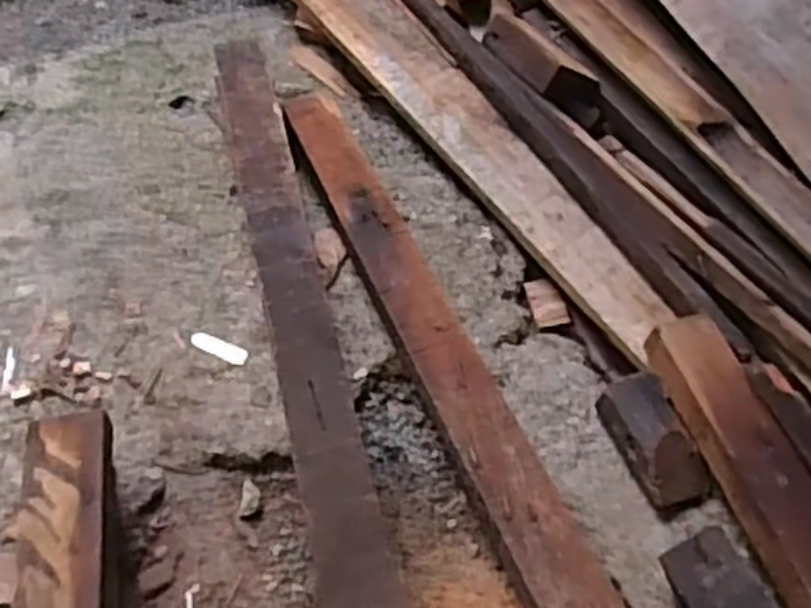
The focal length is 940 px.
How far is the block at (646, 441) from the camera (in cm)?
85.6
